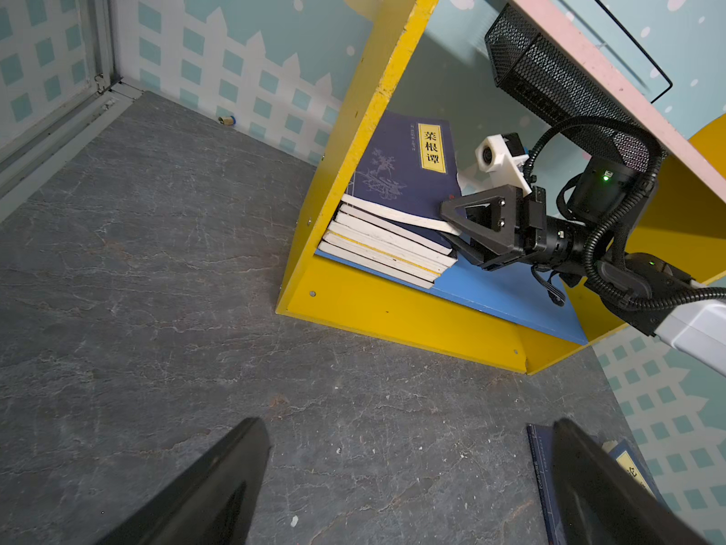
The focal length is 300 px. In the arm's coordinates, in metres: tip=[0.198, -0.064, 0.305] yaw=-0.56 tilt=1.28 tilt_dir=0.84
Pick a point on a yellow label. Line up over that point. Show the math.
Yellow label: at (429, 131)
Spot straight below the gripper: (235, 532)
Gap right in the picture ≈ 0.070 m
Gap up in the picture ≈ 0.377 m
Picture right, in the arm's axes = (cos(yaw), sin(yaw)) = (cos(-0.56), sin(-0.56)) = (0.847, -0.531)
Picture up, in the arm's axes = (-sin(yaw), cos(yaw)) = (0.531, 0.847)
Move = gap right × picture right + gap up × picture up = 0.070 × (0.847, -0.531) + 0.377 × (0.531, 0.847) = (0.259, 0.282) m
Target = tip + move = (0.198, -0.064) + (0.259, 0.282) = (0.457, 0.218) m
Distance to move = √(0.259² + 0.282²) = 0.383 m
Lined up before the move (within 0.02 m)? 0.383 ≥ 0.02, so no
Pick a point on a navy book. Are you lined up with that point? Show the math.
Navy book: at (405, 178)
Spot straight below the gripper: (235, 532)
Gap right in the picture ≈ 0.042 m
Gap up in the picture ≈ 0.268 m
Picture right, in the arm's axes = (cos(yaw), sin(yaw)) = (cos(-0.56), sin(-0.56)) = (0.847, -0.531)
Picture up, in the arm's axes = (-sin(yaw), cos(yaw)) = (0.531, 0.847)
Move = gap right × picture right + gap up × picture up = 0.042 × (0.847, -0.531) + 0.268 × (0.531, 0.847) = (0.178, 0.205) m
Target = tip + move = (0.198, -0.064) + (0.178, 0.205) = (0.376, 0.141) m
Distance to move = √(0.178² + 0.205²) = 0.271 m
Lined up (within 0.02 m)? 0.271 ≥ 0.02, so no
